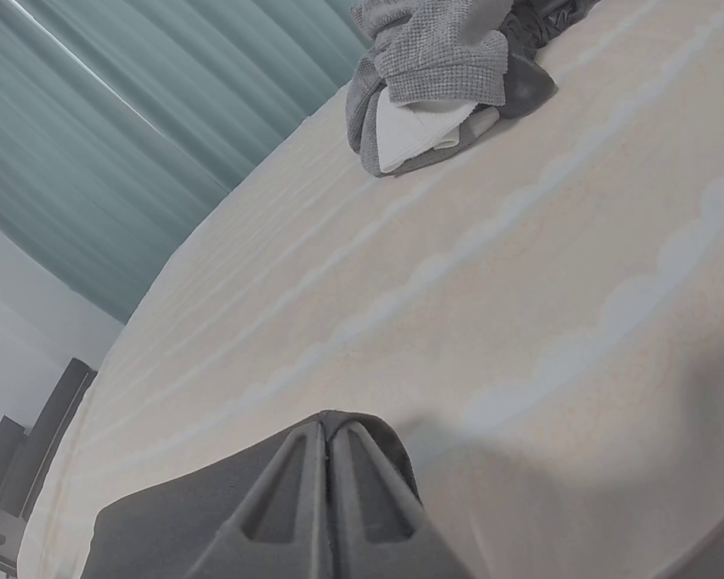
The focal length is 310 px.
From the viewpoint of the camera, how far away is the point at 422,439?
111 millimetres

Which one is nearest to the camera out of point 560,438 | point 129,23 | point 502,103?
point 560,438

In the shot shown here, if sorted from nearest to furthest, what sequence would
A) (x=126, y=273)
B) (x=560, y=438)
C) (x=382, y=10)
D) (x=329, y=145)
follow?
1. (x=560, y=438)
2. (x=382, y=10)
3. (x=329, y=145)
4. (x=126, y=273)

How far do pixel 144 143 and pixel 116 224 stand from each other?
61.3cm

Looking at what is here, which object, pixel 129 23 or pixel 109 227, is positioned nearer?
pixel 129 23

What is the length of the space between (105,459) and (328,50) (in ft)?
5.01

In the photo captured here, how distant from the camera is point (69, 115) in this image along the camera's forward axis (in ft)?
3.42

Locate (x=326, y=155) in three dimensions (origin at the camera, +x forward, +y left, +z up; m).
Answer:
(0.455, 0.053, 0.211)

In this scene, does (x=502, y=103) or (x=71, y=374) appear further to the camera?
(x=71, y=374)

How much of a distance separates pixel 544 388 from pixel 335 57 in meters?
1.48

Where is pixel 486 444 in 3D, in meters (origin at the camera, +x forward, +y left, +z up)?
(0.095, -0.042, -0.051)

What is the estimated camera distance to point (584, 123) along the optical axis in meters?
0.14

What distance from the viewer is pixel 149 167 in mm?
1337

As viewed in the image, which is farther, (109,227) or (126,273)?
(126,273)

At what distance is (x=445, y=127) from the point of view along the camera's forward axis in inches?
7.52

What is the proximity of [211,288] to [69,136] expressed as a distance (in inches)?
69.55

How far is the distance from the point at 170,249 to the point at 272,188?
1507mm

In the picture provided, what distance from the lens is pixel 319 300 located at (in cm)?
21.3

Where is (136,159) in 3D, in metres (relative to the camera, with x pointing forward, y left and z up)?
(1.295, 1.203, 0.693)

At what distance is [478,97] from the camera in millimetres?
164

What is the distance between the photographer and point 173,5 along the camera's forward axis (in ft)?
2.79

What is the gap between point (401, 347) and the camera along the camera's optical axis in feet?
0.47

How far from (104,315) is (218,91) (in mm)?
2006
